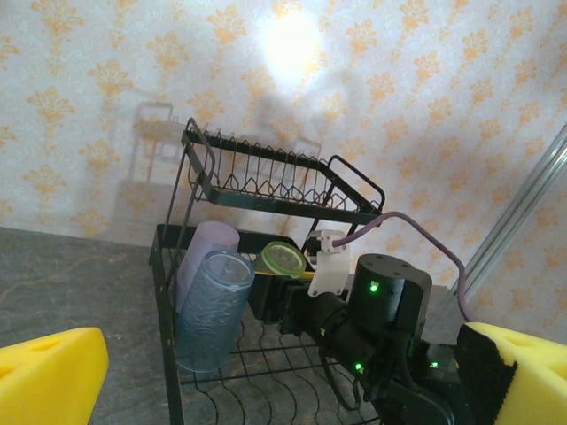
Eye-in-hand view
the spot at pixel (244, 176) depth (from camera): 641 mm
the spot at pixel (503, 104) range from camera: 703 mm
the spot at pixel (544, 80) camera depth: 697 mm
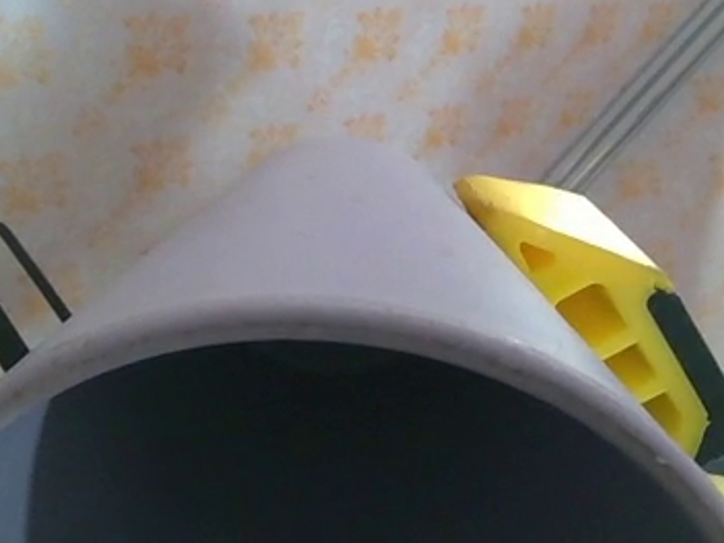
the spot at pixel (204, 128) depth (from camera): 578 mm
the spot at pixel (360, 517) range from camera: 151 mm
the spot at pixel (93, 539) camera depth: 114 mm
